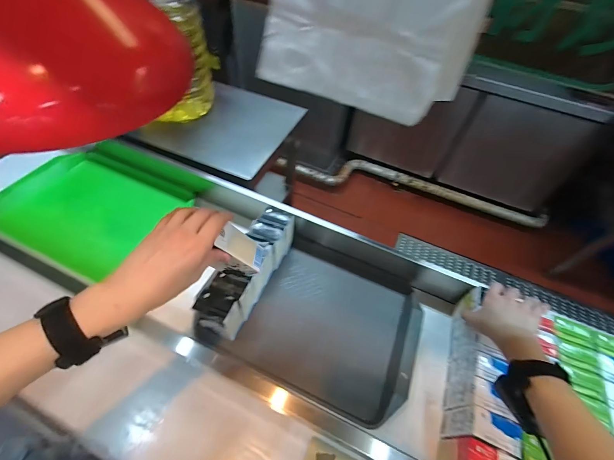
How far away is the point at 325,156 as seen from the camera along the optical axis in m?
1.710

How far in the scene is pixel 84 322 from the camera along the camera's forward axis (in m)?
0.252

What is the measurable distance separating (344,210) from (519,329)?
142.7cm

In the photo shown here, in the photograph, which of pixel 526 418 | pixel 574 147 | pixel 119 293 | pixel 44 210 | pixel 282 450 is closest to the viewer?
pixel 119 293

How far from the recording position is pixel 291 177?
1.119 metres

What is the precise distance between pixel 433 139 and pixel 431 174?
0.195m

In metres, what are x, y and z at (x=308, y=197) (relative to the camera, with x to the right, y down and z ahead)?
(0.012, -0.199, 1.747)

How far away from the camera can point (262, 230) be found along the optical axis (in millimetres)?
562

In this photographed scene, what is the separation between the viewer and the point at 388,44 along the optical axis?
0.280m

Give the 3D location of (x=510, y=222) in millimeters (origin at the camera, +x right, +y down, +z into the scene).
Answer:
(1098, -41, 1562)

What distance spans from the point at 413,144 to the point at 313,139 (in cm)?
55.4

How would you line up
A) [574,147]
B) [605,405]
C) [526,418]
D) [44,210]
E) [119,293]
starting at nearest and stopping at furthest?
[119,293]
[526,418]
[605,405]
[44,210]
[574,147]

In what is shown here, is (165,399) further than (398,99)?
Yes

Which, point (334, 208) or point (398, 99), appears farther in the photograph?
point (334, 208)

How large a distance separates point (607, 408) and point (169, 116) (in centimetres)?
108.3

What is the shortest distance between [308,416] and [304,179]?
1287 mm

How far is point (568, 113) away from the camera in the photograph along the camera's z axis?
1.389m

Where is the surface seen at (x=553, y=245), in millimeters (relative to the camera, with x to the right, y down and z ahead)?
(1228, 76, 1441)

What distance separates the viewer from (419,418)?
497mm

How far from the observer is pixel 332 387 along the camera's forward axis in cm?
51.1

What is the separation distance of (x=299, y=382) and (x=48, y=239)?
682 mm

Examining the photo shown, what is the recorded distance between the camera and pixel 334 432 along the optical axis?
1.807 ft
